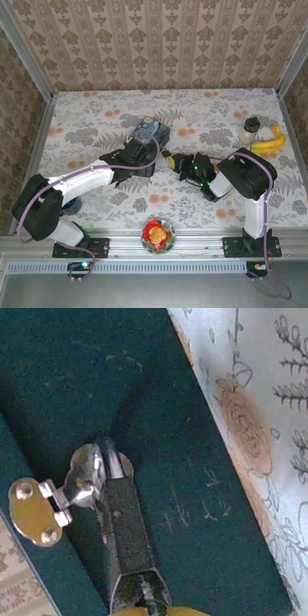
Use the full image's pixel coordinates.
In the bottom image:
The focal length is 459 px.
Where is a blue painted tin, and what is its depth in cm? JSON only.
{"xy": [77, 354], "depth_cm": 13.8}
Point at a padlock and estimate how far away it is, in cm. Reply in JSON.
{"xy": [128, 523], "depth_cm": 10.8}
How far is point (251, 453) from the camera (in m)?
0.131
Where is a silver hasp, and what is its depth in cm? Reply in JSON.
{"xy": [40, 511], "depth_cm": 13.2}
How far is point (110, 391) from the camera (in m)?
0.141
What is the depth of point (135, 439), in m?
0.145
